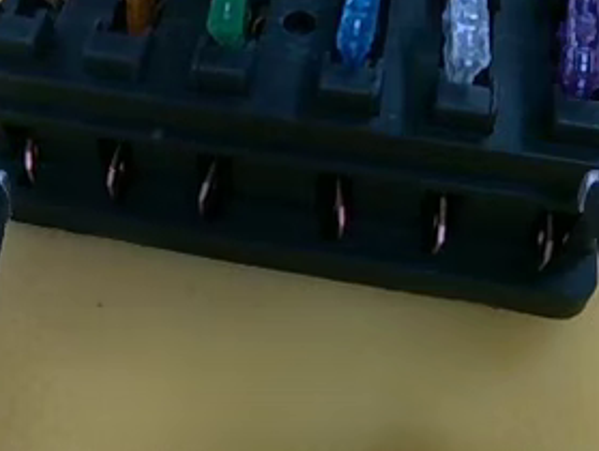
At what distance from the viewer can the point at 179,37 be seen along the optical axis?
0.389 ft

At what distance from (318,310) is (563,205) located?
0.124 feet

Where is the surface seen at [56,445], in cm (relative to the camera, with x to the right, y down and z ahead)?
(-3.3, 2.9, 11.4)

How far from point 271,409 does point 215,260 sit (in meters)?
0.025

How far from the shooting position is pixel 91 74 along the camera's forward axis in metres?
0.115

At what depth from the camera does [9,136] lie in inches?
4.85

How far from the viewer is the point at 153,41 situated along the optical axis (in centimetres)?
11.8

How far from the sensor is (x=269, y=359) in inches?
4.90

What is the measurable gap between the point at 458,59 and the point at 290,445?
0.056 metres

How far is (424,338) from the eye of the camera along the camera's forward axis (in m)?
0.129

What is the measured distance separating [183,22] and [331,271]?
0.043 metres

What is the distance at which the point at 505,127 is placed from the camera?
11.6 cm

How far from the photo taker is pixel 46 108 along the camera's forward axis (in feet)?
0.387

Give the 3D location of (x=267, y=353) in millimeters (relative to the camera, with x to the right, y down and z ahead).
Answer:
(-5, 18, 125)

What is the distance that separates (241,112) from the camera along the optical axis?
0.375 ft

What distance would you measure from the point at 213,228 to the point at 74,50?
0.109 ft

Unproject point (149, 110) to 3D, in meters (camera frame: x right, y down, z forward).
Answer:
(-0.021, -0.016, 0.116)
